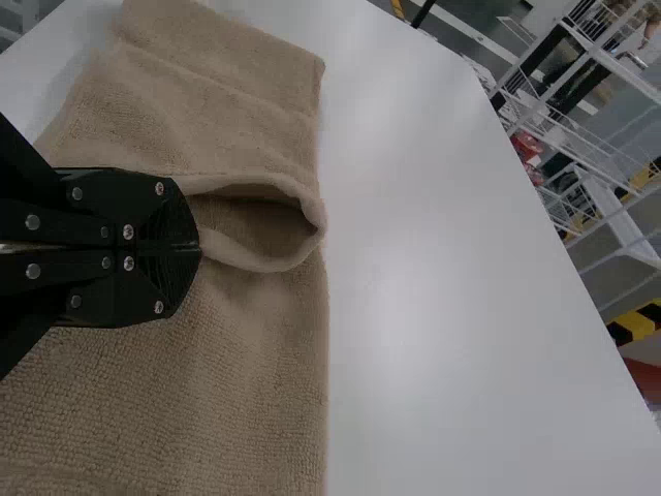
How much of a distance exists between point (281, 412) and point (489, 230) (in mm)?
326

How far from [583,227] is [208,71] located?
88.43 inches

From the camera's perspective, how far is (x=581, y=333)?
0.410 metres

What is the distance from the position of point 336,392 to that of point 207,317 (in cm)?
8.8

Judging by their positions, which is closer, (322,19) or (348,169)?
(348,169)

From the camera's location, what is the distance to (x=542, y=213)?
0.548m

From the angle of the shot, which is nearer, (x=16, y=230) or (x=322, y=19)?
(x=16, y=230)

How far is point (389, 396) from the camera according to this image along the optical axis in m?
0.258

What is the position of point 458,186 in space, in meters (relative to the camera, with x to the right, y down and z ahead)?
(0.145, -0.070, 0.482)

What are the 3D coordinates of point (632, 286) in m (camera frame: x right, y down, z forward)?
(1.389, 0.193, 1.883)

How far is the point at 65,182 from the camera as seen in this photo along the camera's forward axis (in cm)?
11.9

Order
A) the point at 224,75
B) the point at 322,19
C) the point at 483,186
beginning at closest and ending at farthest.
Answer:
the point at 224,75, the point at 483,186, the point at 322,19

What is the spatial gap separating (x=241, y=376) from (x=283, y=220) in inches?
4.35

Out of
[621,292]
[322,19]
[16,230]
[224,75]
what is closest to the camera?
[16,230]

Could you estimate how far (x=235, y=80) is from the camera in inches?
14.47

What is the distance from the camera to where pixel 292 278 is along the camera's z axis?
0.267m

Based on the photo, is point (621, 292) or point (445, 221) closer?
point (445, 221)

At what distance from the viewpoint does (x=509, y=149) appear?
2.118 ft

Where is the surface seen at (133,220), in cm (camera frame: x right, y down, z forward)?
(-7.0, -0.9, 14.1)

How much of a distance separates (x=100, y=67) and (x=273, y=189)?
15.8cm

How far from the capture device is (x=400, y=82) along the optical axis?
0.601m

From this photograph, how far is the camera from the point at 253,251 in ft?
0.844

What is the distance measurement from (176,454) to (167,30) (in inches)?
13.62
